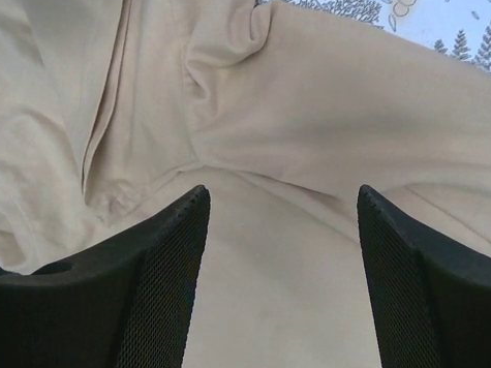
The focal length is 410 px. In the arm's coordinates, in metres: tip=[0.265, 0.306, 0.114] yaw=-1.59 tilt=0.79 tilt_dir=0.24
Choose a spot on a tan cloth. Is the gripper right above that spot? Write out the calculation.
Tan cloth: pixel (110, 96)
Where the gripper would land: (324, 157)
Gap right in the image: about -0.141 m
Gap up in the image: about 0.035 m
Image right, in the arm's axes = (cos(yaw), sin(yaw)) = (cos(-1.59), sin(-1.59)) = (-0.019, -1.000)
Image up, in the arm's axes = (-sin(yaw), cos(yaw)) = (1.000, -0.019)
Move = gap right * image right + gap up * image up = -0.141 * (-0.019, -1.000) + 0.035 * (1.000, -0.019) = (0.038, 0.140) m
Goal = tip + move = (0.265, 0.306) + (0.038, 0.140) = (0.303, 0.446) m
Distance to move = sqrt(0.038^2 + 0.140^2) = 0.145 m
Lined up (within 0.02 m)? 0.145 >= 0.02, so no
